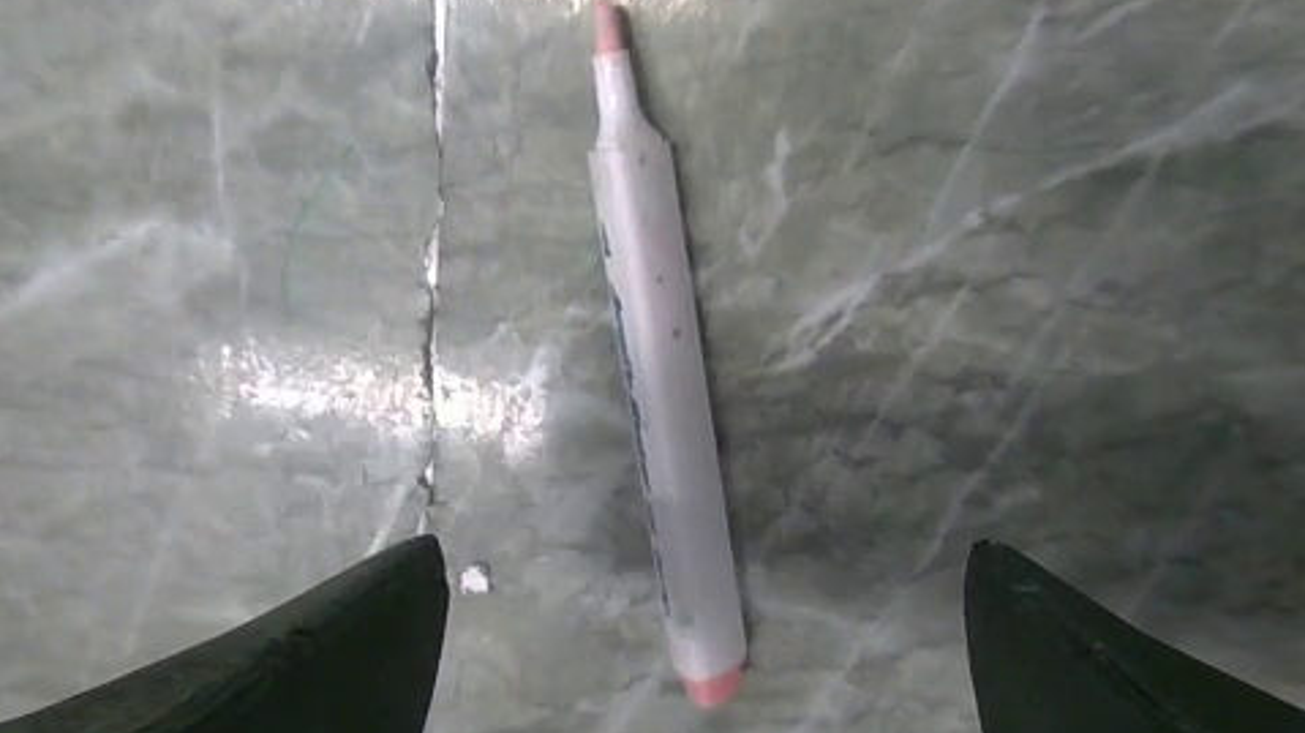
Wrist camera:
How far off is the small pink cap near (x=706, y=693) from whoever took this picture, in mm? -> Somewhere near 186 millimeters.
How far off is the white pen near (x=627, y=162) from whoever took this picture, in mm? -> Somewhere near 157 millimeters.
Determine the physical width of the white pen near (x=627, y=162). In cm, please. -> The white pen near (x=627, y=162): about 1.2 centimeters.
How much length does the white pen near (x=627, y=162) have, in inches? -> Looks like 4.6 inches.
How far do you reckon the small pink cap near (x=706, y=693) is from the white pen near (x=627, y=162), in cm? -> It comes to 9.0 centimeters.
